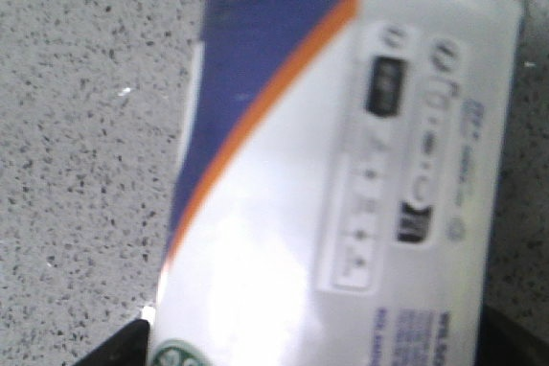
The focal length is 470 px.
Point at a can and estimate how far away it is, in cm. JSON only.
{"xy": [336, 239], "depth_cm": 7.5}
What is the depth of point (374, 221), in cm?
7.6
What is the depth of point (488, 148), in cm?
8.4
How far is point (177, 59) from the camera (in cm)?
16.5
